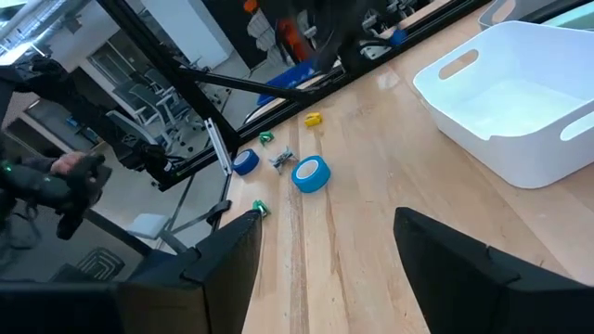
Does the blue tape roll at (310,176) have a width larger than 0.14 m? no
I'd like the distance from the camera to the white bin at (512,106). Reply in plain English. It's 0.377 m away.
